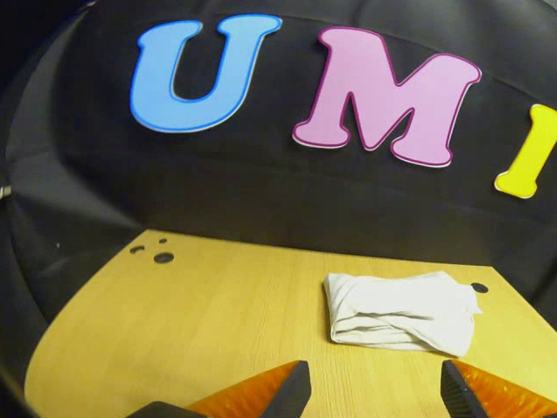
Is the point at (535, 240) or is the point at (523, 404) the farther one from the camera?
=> point at (535, 240)
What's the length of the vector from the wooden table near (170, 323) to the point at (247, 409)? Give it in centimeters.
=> 45.9
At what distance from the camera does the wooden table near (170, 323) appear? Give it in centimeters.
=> 47.3
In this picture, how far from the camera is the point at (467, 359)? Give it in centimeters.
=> 34.6
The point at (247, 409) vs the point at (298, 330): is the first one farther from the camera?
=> Nope.
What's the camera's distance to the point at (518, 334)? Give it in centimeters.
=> 37.6
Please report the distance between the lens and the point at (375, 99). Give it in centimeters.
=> 50.1
